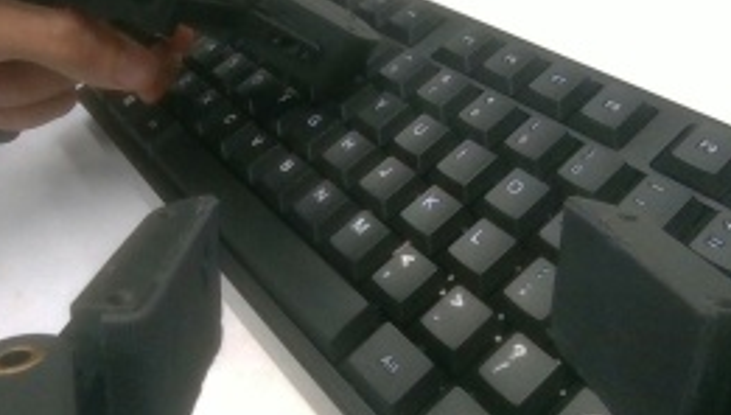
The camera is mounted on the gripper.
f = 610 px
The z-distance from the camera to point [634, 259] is 0.079 m.
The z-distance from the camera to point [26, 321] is 0.209 m.
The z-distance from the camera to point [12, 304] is 0.215 m.
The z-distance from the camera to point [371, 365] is 0.149 m.
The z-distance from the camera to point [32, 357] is 0.063 m.
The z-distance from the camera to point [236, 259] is 0.186 m.
